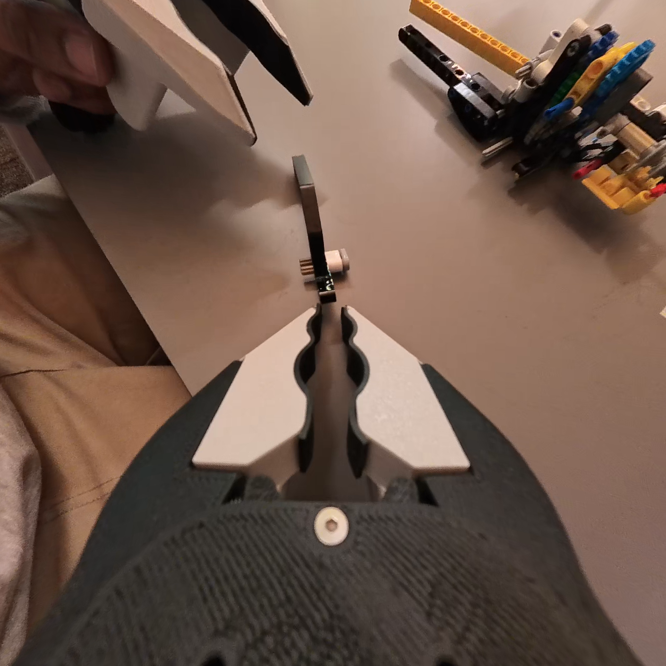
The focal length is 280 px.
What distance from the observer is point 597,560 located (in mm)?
126

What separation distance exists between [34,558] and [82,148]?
240 mm

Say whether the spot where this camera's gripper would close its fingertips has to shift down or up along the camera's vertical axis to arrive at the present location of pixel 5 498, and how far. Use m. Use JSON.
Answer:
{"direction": "down", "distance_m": 0.089}

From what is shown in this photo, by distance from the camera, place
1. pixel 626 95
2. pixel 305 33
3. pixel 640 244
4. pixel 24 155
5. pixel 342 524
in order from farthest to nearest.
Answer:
pixel 24 155
pixel 305 33
pixel 640 244
pixel 626 95
pixel 342 524

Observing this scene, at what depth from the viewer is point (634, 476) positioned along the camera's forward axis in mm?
136

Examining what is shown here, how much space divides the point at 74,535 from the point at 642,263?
355mm

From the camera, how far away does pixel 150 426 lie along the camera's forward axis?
17.7cm

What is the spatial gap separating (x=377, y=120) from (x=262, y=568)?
0.801 feet

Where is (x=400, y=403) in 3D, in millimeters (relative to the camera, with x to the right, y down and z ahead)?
(19, 20, 79)

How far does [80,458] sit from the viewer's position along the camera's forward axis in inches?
6.31

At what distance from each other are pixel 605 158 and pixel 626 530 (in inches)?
7.73

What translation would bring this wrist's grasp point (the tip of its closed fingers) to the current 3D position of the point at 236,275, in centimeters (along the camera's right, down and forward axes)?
(-5.6, -1.9, 1.0)

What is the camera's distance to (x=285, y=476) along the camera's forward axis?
0.074 m

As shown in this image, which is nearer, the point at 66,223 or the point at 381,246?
the point at 381,246

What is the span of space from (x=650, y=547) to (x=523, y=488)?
0.141 m

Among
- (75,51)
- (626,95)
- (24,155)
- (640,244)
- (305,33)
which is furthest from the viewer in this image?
(24,155)

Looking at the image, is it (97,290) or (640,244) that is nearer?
(640,244)

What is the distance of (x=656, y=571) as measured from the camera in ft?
0.411

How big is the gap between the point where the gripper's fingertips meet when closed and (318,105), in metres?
0.155

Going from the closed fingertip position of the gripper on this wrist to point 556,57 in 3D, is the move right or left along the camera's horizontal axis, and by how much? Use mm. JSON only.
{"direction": "right", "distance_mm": 122}

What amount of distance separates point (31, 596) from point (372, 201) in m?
0.275

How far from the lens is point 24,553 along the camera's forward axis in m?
0.125

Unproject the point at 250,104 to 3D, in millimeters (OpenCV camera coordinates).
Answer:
(-58, -162, 198)

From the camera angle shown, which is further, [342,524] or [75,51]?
[75,51]

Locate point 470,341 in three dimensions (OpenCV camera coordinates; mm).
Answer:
(76, 4, 154)

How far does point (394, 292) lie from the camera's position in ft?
0.530

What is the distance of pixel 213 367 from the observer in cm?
14.8
